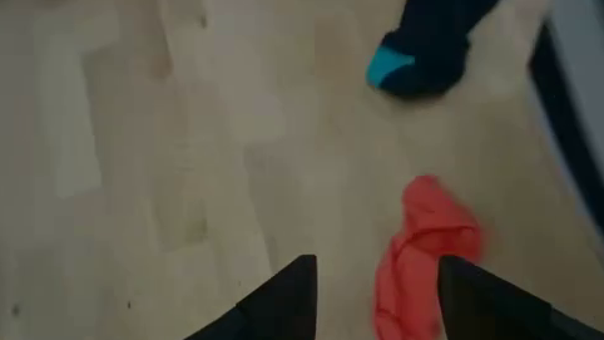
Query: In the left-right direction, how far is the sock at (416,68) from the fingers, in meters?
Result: Something like 0.051 meters right.
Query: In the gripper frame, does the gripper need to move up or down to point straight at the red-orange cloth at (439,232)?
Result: Move down.
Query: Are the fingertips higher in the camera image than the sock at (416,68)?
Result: No.
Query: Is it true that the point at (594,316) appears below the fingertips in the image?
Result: Yes.
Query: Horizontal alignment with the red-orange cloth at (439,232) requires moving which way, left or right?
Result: The answer is right.
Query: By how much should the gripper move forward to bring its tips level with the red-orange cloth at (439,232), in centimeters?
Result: Looks like 17.7 centimeters.
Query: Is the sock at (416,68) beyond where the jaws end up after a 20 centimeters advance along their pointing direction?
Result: yes
